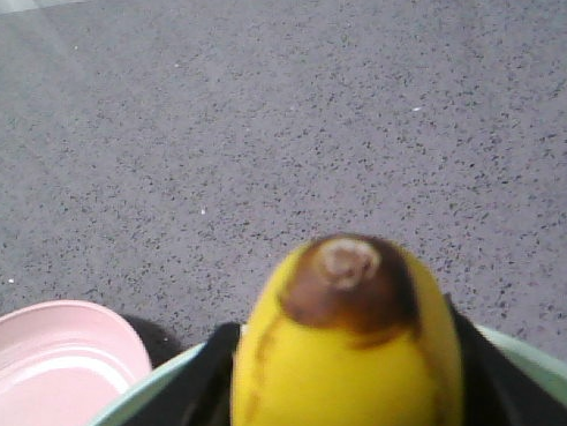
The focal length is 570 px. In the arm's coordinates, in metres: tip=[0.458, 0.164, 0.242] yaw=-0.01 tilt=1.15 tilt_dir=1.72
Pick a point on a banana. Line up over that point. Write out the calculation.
Banana: pixel (348, 375)
Going straight down, the gripper lands at: (347, 363)
Gap right in the picture ≈ 0.013 m
Gap up in the picture ≈ -0.024 m
Picture right, in the arm's axes = (cos(yaw), sin(yaw)) = (cos(-0.01), sin(-0.01)) = (1.000, -0.010)
Picture up, in the arm's axes = (-sin(yaw), cos(yaw)) = (0.010, 1.000)
Move = gap right * picture right + gap up * picture up = 0.013 * (1.000, -0.010) + (-0.024) * (0.010, 1.000) = (0.013, -0.024) m
New position = tip + move = (0.458, 0.164) + (0.013, -0.024) = (0.471, 0.140) m
Length of the move = sqrt(0.013^2 + (-0.024)^2) = 0.027 m
Already lined up (within 0.02 m)? 0.027 >= 0.02, so no
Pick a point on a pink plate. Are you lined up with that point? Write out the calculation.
Pink plate: pixel (53, 361)
Going straight down, the gripper lands at: (347, 363)
Gap right in the picture ≈ -0.209 m
Gap up in the picture ≈ 0.099 m
Picture right, in the arm's axes = (cos(yaw), sin(yaw)) = (cos(-0.01), sin(-0.01)) = (1.000, -0.010)
Picture up, in the arm's axes = (-sin(yaw), cos(yaw)) = (0.010, 1.000)
Move = gap right * picture right + gap up * picture up = -0.209 * (1.000, -0.010) + 0.099 * (0.010, 1.000) = (-0.208, 0.101) m
New position = tip + move = (0.458, 0.164) + (-0.208, 0.101) = (0.250, 0.265) m
Length of the move = sqrt((-0.208)^2 + 0.101^2) = 0.231 m
Lined up (within 0.02 m)? 0.231 >= 0.02, so no
